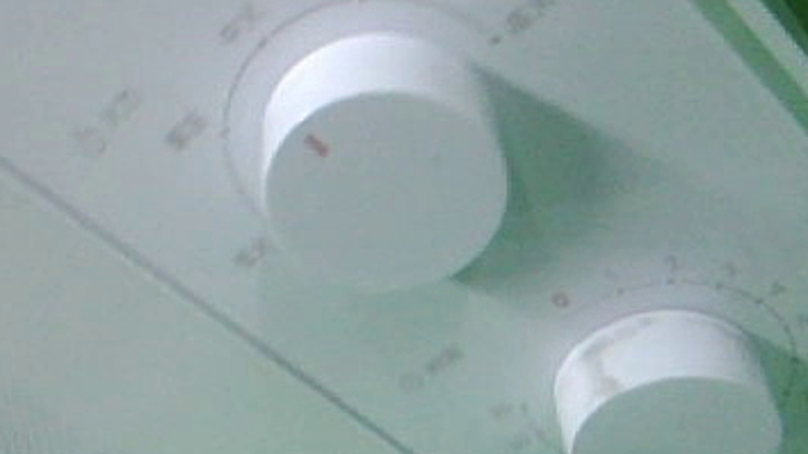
- What does the small white round plastic dial near (384,179) measure across in inches?
- 1.4 in
- How far does the camera sit from the small white round plastic dial near (384,179) in inches?
- 6.6 in
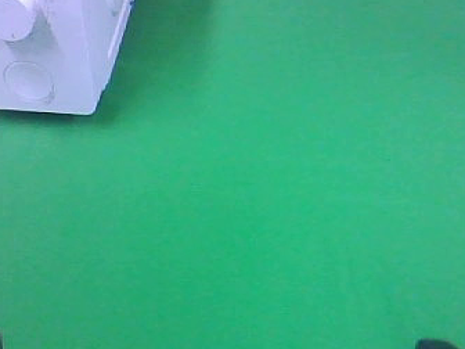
- What does the round button near (29,81) measure across in inches?
- 1.3 in
- How far does the camera sit from the round button near (29,81) in inches?
- 19.4 in
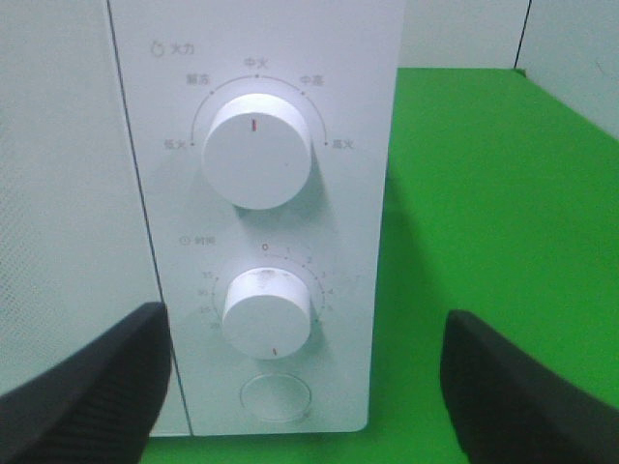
- How far does the camera sit from the round button near (274,396) in inches?
- 9.2 in
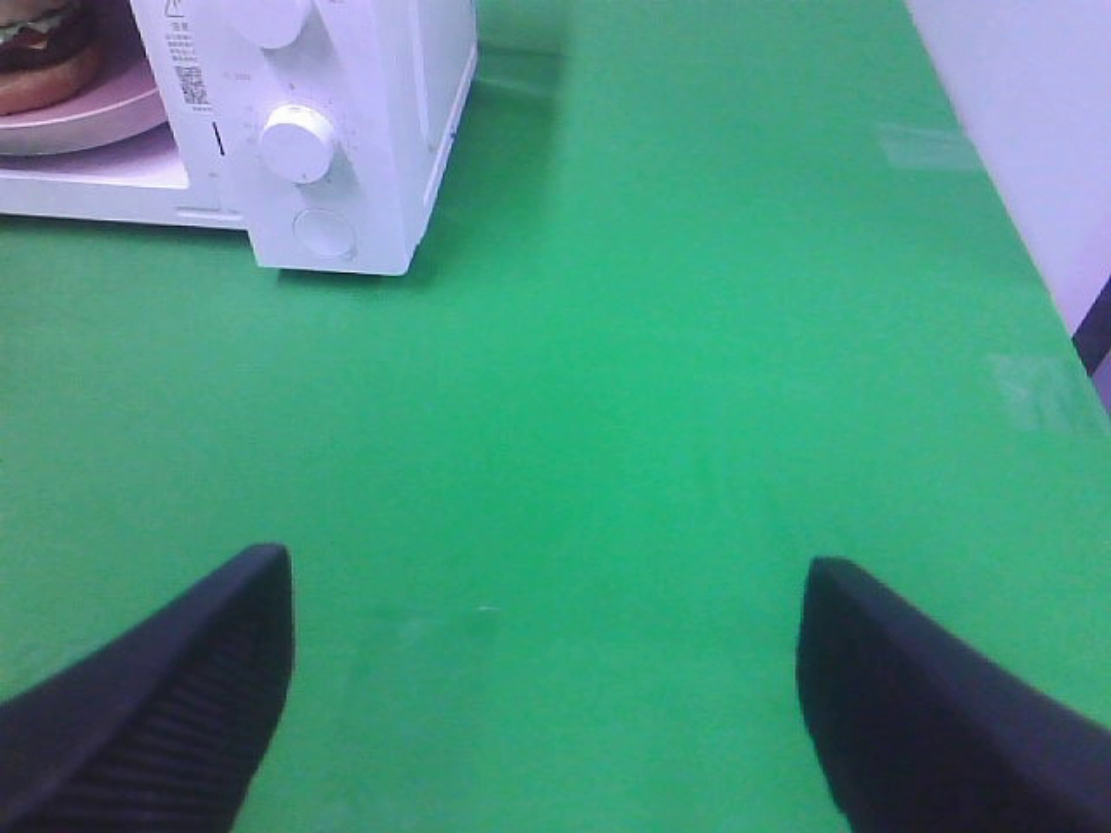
- How far does the camera sit from the burger near (47,35) in inches?
- 22.0 in
